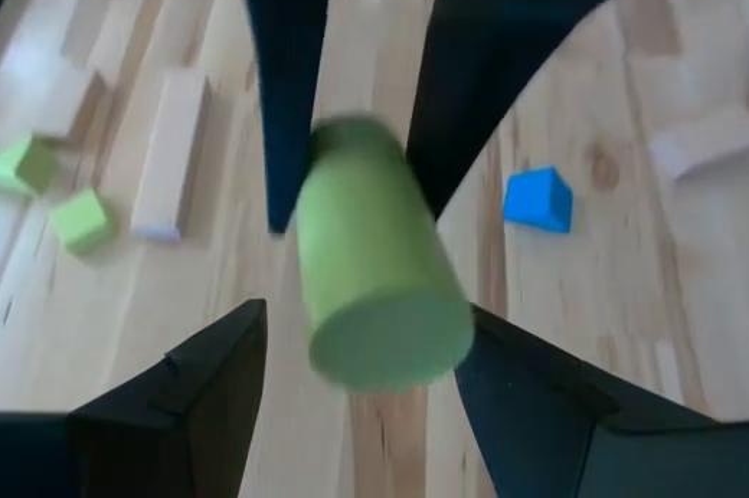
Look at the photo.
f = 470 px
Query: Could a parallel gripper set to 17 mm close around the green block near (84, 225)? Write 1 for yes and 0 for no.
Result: 0
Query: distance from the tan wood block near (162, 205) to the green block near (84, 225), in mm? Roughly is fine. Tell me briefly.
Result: Close to 48 mm.
